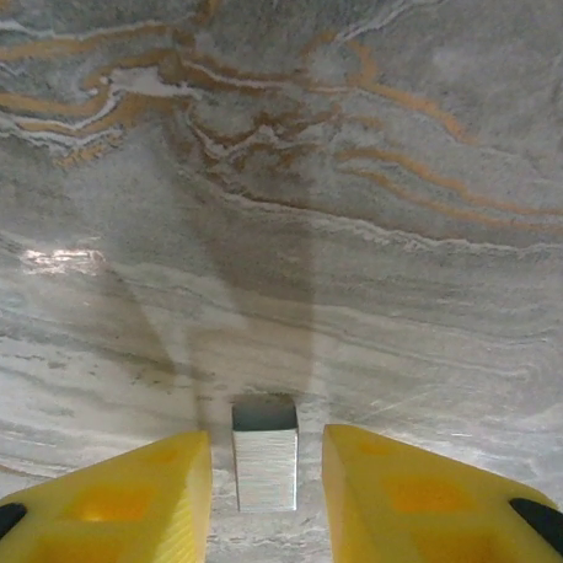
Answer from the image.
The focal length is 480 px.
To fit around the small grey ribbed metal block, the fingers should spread 1.2 centimeters.
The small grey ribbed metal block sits 9.2 centimeters from the camera.
